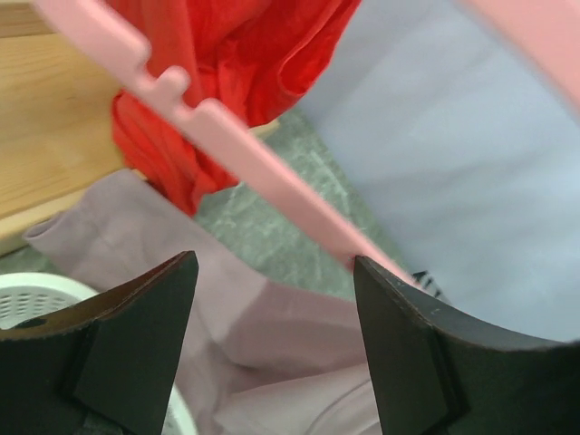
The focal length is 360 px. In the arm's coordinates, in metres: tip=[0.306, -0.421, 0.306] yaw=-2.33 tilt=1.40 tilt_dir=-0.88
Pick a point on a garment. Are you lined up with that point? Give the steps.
Garment: pixel (273, 362)
Spot straight below the gripper: (123, 341)
Gap right in the picture ≈ 0.155 m
Gap up in the picture ≈ -0.013 m
Picture right, in the arm's axes = (cos(yaw), sin(yaw)) = (cos(-2.33), sin(-2.33)) = (-0.688, -0.725)
Picture up, in the arm's axes = (-sin(yaw), cos(yaw)) = (0.725, -0.688)
Move = gap right · picture right + gap up · picture up = 0.155 · (-0.688, -0.725) + (-0.013) · (0.725, -0.688) = (-0.116, -0.103) m
Goal = tip + move = (0.306, -0.421) + (-0.116, -0.103) = (0.190, -0.524) m
Distance to move = √((-0.116)² + (-0.103)²) = 0.155 m
Lined up (within 0.02 m)? 0.155 ≥ 0.02, so no
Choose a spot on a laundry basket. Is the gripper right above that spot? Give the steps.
Laundry basket: pixel (29, 294)
Spot straight below the gripper: (123, 341)
Gap right in the picture ≈ -0.088 m
Gap up in the picture ≈ 0.019 m
Picture right, in the arm's axes = (cos(yaw), sin(yaw)) = (cos(-2.33), sin(-2.33)) = (-0.688, -0.725)
Picture up, in the arm's axes = (-sin(yaw), cos(yaw)) = (0.725, -0.688)
Move = gap right · picture right + gap up · picture up = -0.088 · (-0.688, -0.725) + 0.019 · (0.725, -0.688) = (0.074, 0.051) m
Goal = tip + move = (0.306, -0.421) + (0.074, 0.051) = (0.380, -0.370) m
Distance to move = √(0.074² + 0.051²) = 0.090 m
Lined up (within 0.02 m)? 0.090 ≥ 0.02, so no
